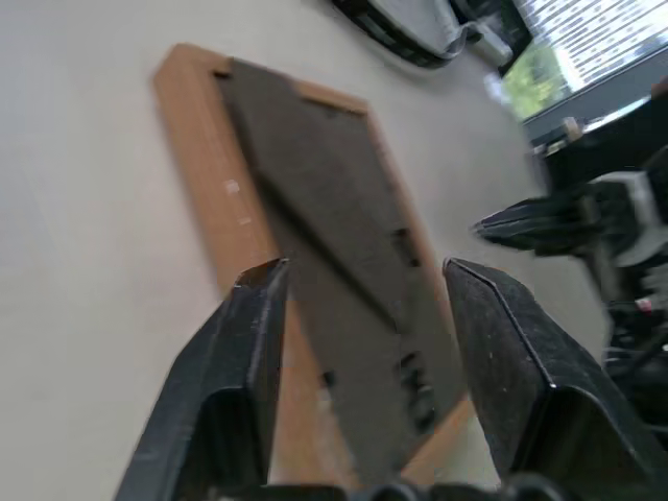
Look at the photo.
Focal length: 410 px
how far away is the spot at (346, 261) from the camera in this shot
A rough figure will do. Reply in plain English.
Roughly 18 cm from the viewpoint.

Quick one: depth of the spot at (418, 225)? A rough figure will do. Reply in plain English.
Maybe 25 cm.

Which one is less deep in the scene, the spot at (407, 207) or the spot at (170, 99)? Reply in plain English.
That's the spot at (170, 99).

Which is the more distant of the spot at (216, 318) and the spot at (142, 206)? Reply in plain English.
The spot at (142, 206), I'd say.

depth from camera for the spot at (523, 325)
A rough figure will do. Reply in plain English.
It's about 7 cm away.

